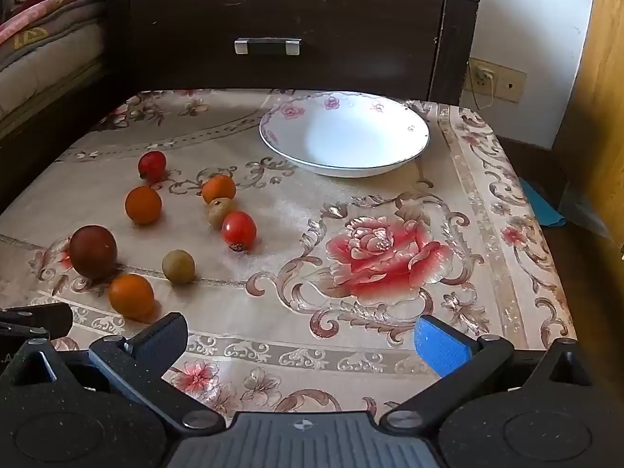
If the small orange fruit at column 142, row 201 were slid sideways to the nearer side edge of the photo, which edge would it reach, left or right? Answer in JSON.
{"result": "left"}

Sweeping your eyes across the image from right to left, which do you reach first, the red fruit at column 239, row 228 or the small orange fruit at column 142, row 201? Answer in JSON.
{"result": "the red fruit"}

